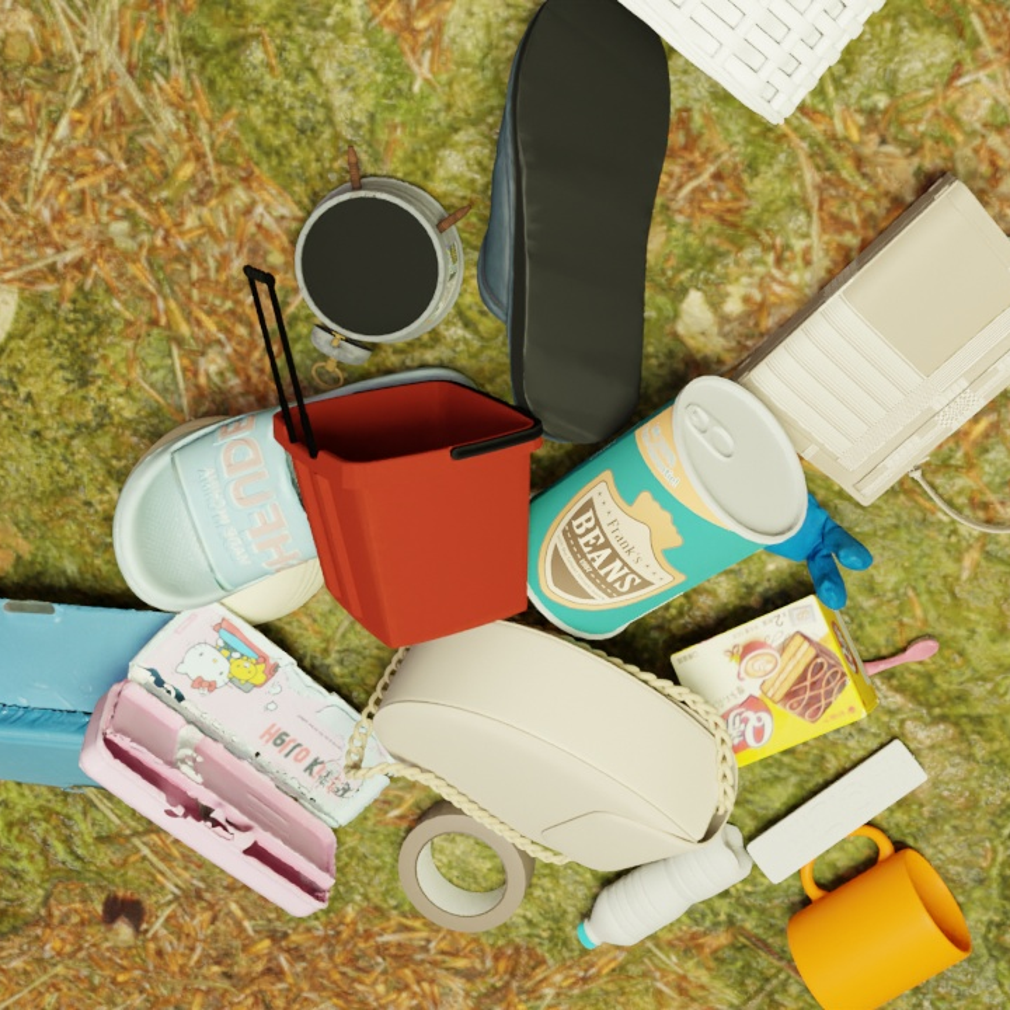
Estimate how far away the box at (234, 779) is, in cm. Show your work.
Edges: (96, 705), (334, 873)
True span ≈ 19.2 cm
Span in the image = √((334 − 96)² + (873 − 705)²) = 291 px
Focal length ≈ 1290 px
Distance = focal length × true span / span in the image = 1290 × 19.2 / 291 = 85.1 cm
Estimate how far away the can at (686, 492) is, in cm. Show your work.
Edges: (527, 583), (790, 439)
True span ≈ 17.2 cm
Span in the image = √((790 − 527)² + (583 − 439)²) = 300 px
Distance = focal length × true span / span in the image = 1290 × 17.2 / 300 = 74.0 cm
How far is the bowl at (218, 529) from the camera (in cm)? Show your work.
Edges: (252, 412), (252, 624)
True span ≈ 14.2 cm
Span in the image = 624 − 412 = 212 px
Distance = focal length × true span / span in the image = 1290 × 14.2 / 212 = 86.4 cm
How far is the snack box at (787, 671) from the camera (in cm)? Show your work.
Edges: (679, 683), (838, 615)
True span ≈ 11.1 cm
Span in the image = √((838 − 679)² + (683 − 615)²) = 173 px
Distance = focal length × true span / span in the image = 1290 × 11.1 / 173 = 82.8 cm
